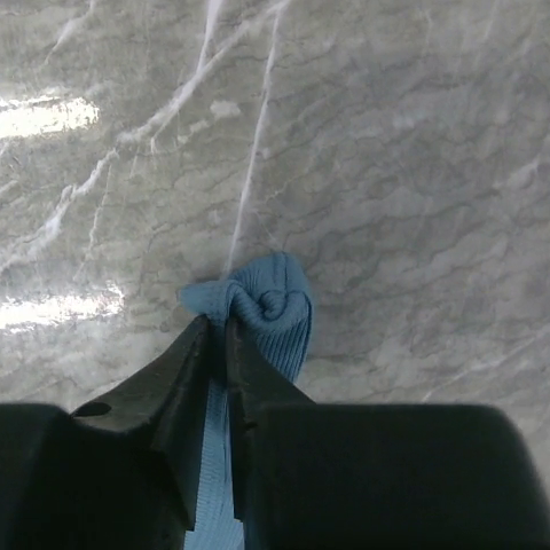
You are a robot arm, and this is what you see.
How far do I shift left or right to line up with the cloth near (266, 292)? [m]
It's 0.016 m right.

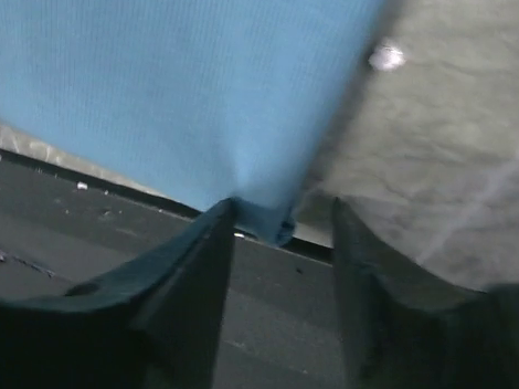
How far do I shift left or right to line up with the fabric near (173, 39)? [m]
It's 0.032 m left.

